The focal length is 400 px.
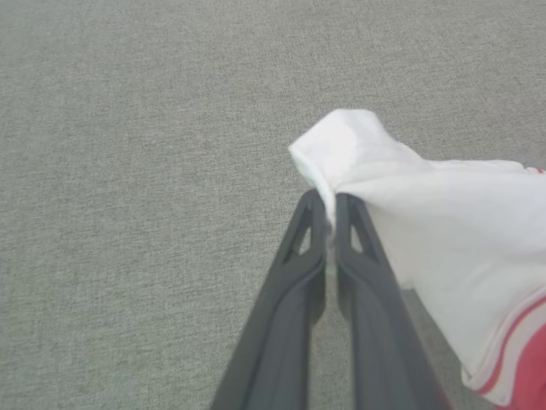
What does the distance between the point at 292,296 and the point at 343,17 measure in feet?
0.898

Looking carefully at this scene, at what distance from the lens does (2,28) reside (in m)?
0.333

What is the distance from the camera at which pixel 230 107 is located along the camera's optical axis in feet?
0.836

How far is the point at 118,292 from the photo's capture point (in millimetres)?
207

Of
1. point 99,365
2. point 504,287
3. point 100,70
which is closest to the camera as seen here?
point 504,287

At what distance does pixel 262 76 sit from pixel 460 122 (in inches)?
5.14

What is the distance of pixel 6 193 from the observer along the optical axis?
24.5 cm

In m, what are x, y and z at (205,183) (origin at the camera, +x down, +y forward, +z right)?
(-0.012, 0.230, -0.036)

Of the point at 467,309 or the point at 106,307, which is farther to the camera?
the point at 106,307

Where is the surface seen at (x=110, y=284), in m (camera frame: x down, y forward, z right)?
(0.037, 0.210, -0.076)

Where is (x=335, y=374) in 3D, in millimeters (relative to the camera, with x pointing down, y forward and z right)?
(74, 178, 28)

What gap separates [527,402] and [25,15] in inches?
16.29

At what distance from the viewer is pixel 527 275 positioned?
0.106 metres

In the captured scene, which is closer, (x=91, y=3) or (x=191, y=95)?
(x=191, y=95)

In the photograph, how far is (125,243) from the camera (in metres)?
0.219

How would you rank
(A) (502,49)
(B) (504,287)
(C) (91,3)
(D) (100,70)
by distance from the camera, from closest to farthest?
(B) (504,287) < (A) (502,49) < (D) (100,70) < (C) (91,3)

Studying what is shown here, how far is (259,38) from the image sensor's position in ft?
0.943

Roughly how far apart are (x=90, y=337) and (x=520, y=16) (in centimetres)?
34.7

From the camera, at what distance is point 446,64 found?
25.2cm

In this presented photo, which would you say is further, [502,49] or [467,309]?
[502,49]

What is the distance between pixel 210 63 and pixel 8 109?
0.129 metres

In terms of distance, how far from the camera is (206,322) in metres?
0.196

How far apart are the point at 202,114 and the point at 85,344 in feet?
0.447
